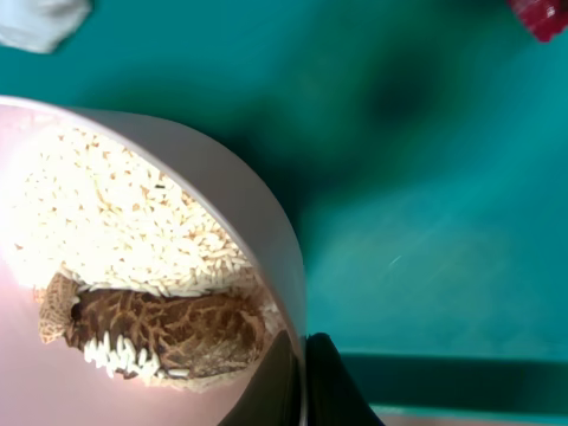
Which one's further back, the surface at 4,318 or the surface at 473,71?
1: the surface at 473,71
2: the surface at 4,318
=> 2
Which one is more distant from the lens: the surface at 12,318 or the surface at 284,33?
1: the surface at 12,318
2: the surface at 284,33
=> 1
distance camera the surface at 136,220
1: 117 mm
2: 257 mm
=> 1
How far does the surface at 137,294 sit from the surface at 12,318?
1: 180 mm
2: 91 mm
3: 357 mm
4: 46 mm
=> 4
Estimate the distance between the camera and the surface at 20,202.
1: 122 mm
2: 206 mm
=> 1
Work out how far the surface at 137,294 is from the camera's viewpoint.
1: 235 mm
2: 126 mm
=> 2
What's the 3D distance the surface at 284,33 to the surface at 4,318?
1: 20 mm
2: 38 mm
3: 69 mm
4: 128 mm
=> 4
